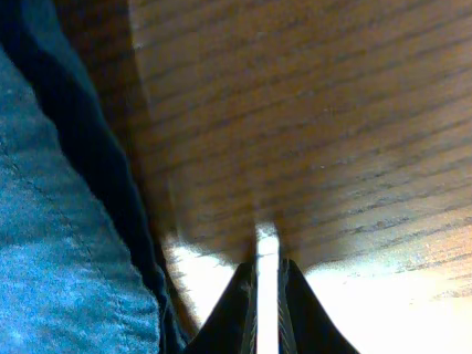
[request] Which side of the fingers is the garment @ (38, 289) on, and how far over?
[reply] I'd say 0.056 m left.
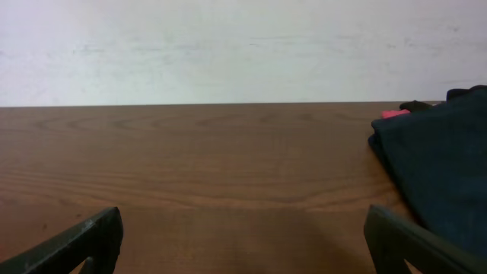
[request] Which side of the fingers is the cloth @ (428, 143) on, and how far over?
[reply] I'd say 0.262 m right.
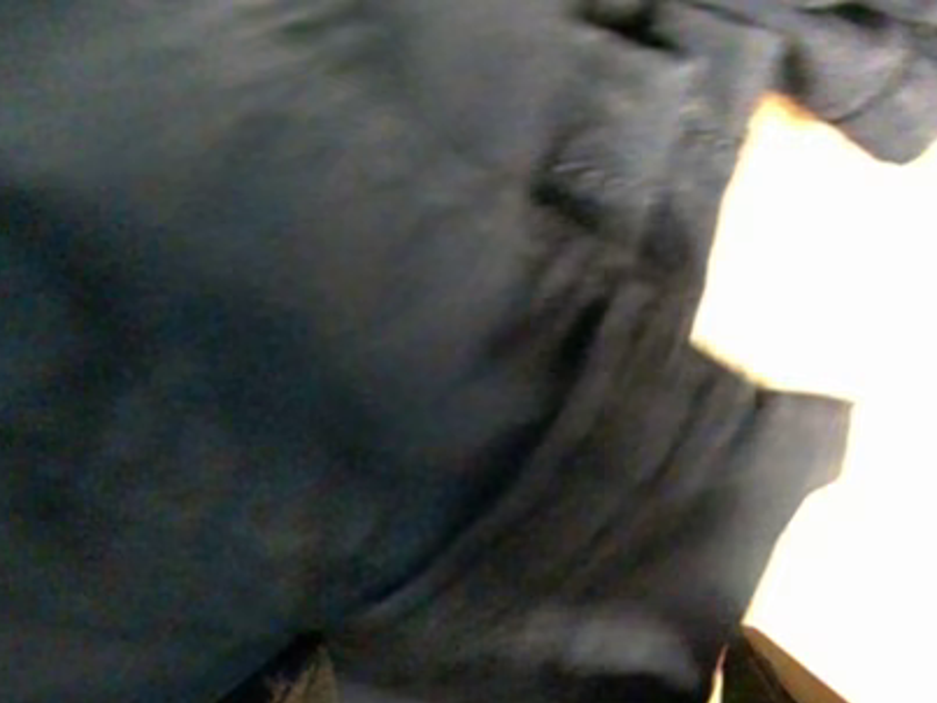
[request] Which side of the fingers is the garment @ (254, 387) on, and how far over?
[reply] I'd say 0.035 m left.
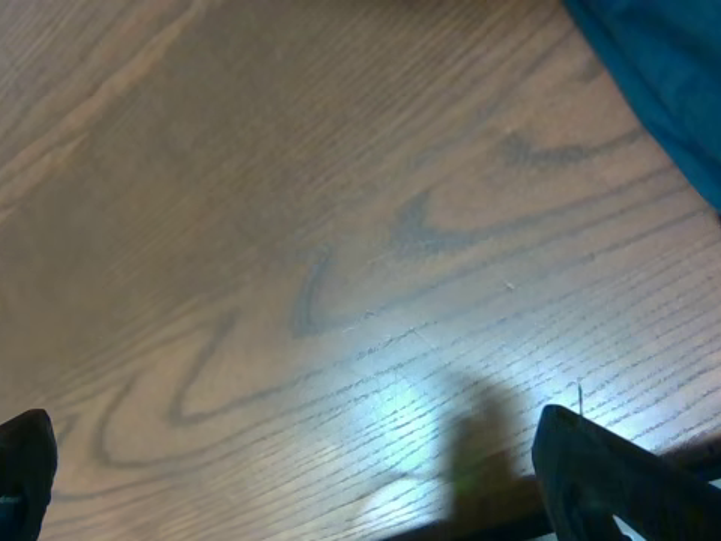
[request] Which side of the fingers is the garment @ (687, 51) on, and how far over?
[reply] I'd say 0.191 m right.
